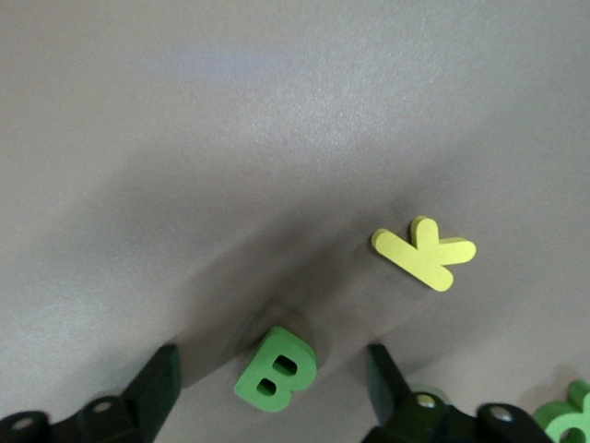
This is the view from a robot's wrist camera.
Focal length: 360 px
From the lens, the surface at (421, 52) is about 12.6 centimeters away.
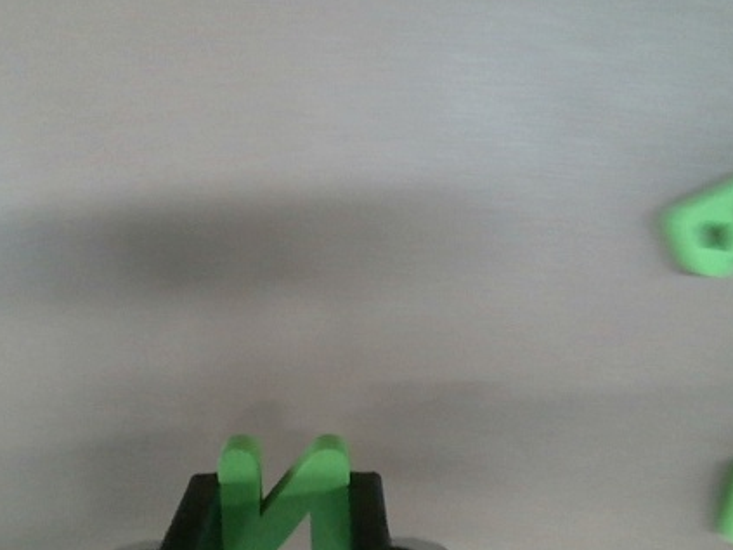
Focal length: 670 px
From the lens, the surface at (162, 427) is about 20.0 centimeters away.
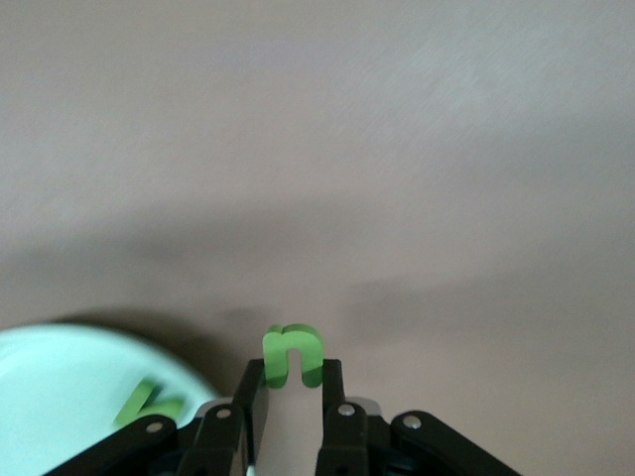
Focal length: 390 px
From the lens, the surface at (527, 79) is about 19.4 centimeters away.
